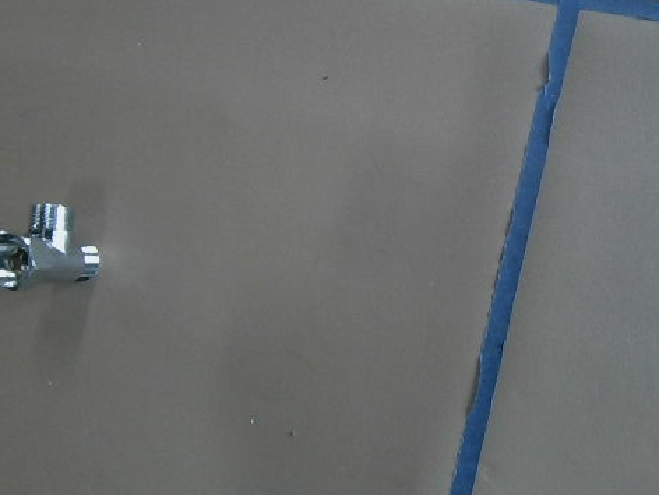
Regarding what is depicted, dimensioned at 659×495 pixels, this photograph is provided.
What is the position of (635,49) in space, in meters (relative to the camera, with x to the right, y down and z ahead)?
(0.147, -0.095, 0.298)

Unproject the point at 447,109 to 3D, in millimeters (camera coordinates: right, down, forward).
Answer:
(58, -68, 315)

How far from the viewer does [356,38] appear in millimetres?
325

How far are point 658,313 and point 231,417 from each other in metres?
0.214

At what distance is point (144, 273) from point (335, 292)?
0.333 feet

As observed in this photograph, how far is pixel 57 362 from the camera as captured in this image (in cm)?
35.2

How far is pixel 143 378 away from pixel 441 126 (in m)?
0.199

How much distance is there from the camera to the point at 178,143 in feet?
1.124

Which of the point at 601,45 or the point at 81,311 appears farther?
the point at 81,311

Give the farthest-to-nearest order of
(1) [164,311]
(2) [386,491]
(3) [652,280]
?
(1) [164,311], (2) [386,491], (3) [652,280]

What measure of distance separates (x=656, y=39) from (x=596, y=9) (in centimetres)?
3.2

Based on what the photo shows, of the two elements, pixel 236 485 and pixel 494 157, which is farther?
pixel 236 485

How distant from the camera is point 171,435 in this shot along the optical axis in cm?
33.8

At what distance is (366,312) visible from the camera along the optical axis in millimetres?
320

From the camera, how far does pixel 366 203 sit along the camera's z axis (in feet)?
1.056

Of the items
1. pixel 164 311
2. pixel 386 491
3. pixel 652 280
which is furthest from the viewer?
pixel 164 311

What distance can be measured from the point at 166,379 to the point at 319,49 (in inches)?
7.32

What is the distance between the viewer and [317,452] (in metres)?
0.323

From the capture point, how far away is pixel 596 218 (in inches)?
11.80

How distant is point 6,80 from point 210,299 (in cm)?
16.7

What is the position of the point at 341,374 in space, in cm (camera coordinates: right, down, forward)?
(0.6, 6.3, 32.2)

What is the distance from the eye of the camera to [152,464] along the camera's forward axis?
13.37 inches

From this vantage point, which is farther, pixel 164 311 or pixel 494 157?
pixel 164 311
